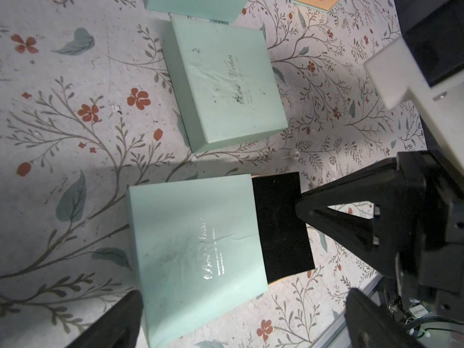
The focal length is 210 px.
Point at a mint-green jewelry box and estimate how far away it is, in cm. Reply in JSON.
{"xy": [217, 56], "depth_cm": 16.8}
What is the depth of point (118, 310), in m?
0.080
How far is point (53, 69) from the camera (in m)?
0.139
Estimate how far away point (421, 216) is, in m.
0.120
